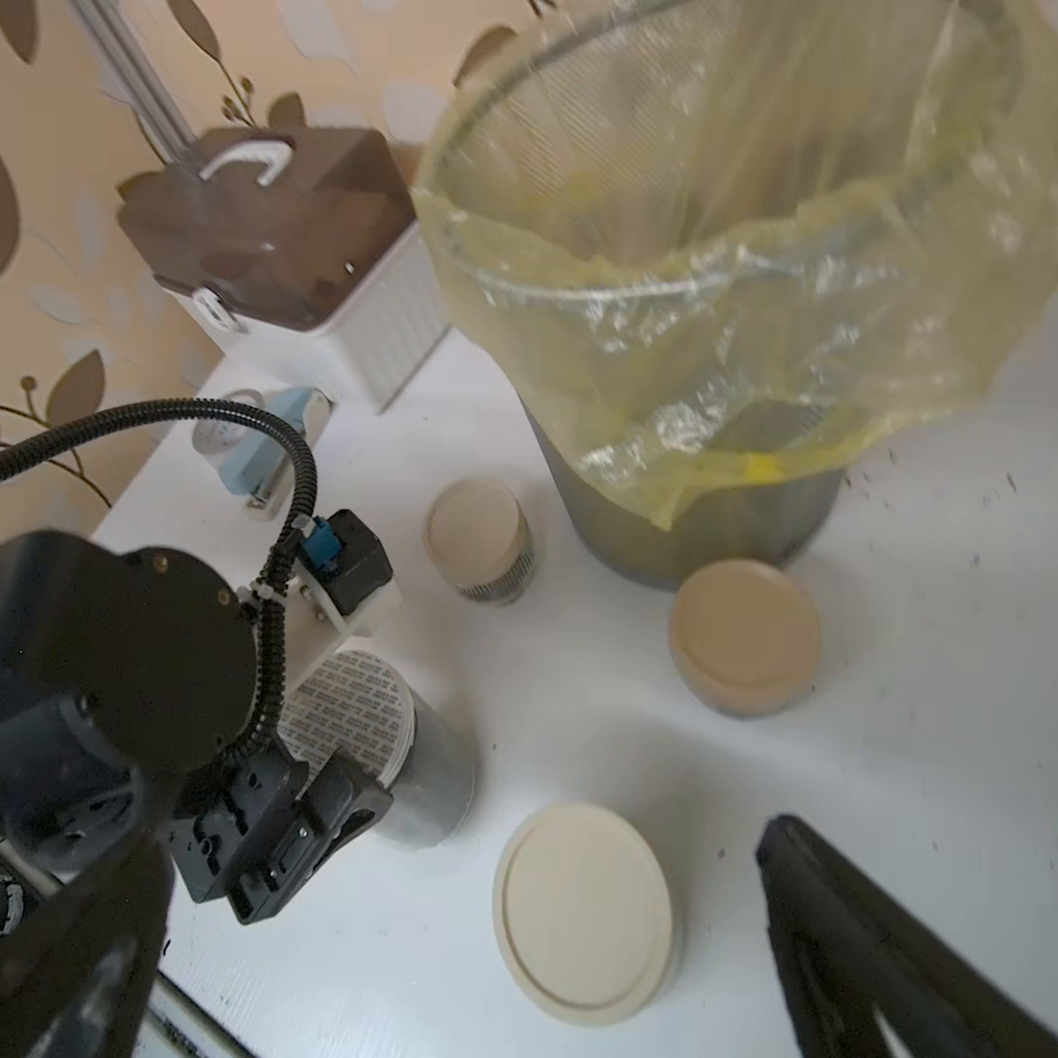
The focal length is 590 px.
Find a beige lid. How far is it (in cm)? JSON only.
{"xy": [473, 531], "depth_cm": 47.2}
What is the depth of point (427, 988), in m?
0.370
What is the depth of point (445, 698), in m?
0.466
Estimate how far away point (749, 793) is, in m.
0.366
